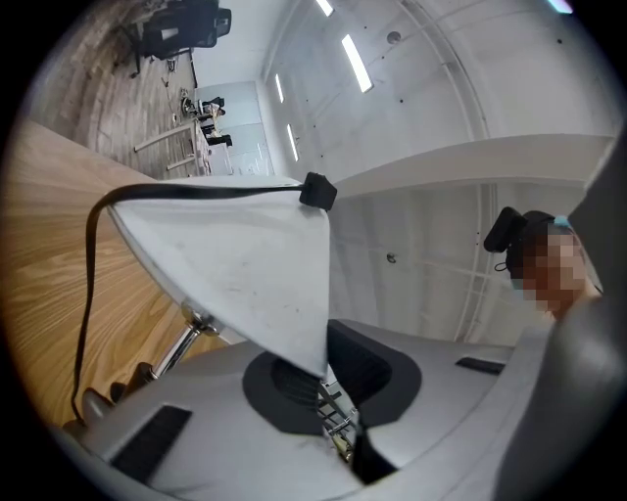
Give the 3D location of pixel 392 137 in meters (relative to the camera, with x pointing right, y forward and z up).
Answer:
(1.424, 2.191, 2.105)

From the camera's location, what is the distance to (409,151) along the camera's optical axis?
205.6 centimetres

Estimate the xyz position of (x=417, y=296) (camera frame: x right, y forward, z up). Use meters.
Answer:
(2.199, 2.755, -1.026)

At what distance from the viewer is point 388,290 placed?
3490mm

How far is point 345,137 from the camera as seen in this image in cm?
311.4

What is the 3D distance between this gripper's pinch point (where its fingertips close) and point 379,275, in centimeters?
392.1

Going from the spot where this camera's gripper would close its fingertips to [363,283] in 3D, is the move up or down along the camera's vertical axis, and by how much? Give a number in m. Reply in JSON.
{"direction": "down", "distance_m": 0.966}

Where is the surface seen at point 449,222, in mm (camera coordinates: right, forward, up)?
(2001, 1766, 409)

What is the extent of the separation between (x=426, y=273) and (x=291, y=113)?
6.56m

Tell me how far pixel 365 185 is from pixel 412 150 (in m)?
1.75

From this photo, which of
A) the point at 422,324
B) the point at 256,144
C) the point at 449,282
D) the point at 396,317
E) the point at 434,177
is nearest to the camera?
the point at 434,177

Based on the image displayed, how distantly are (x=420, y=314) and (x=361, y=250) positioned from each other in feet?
7.10

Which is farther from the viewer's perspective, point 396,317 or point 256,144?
point 256,144

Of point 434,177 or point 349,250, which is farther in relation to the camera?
point 349,250

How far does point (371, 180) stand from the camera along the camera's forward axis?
49.08 inches

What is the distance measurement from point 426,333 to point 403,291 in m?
1.21

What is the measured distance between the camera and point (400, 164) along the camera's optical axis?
3.051ft

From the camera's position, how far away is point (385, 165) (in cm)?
104.0

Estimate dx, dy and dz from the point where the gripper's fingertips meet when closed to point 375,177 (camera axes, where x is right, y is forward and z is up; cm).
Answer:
(52.3, 108.0, 69.8)

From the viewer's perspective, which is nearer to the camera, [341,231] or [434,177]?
[434,177]

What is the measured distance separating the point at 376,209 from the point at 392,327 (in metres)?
3.37

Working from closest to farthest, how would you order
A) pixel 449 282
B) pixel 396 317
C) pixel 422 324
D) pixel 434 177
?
pixel 434 177
pixel 449 282
pixel 422 324
pixel 396 317

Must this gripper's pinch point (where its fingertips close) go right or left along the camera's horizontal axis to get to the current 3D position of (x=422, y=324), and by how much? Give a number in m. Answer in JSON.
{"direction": "right", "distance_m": 2.472}

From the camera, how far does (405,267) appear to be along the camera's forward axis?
2.85 metres

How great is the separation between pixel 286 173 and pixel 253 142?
5.575 feet

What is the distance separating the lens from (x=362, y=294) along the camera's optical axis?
452.4 centimetres

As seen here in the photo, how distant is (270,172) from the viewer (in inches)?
196.11
